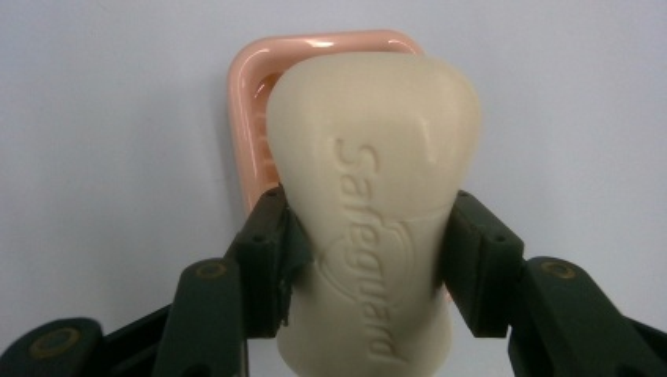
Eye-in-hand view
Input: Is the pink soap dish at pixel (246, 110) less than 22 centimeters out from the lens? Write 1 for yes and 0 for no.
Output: 1
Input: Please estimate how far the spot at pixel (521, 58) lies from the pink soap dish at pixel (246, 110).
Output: About 159 millimeters apart.
